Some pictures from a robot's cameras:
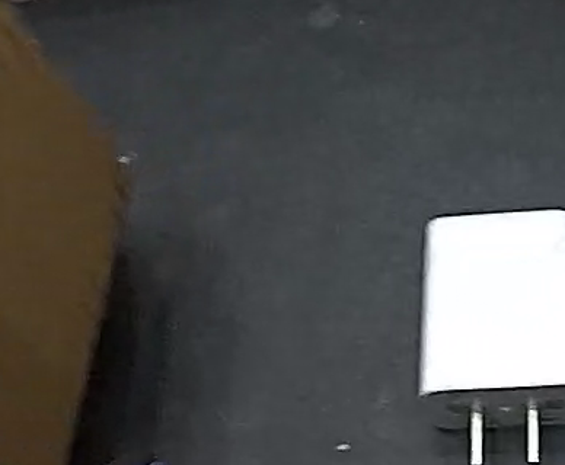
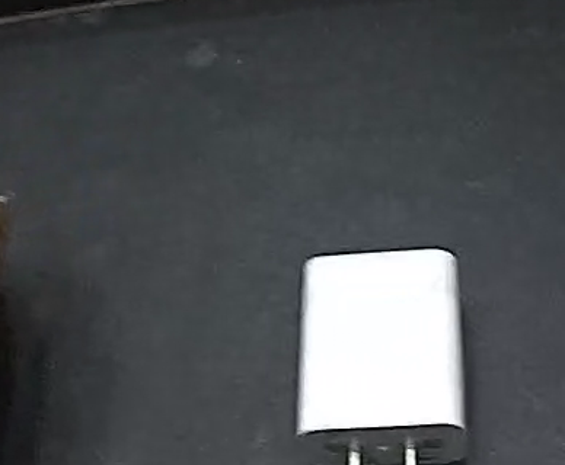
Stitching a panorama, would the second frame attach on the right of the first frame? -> Yes
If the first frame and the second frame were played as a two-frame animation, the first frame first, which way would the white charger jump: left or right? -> Left
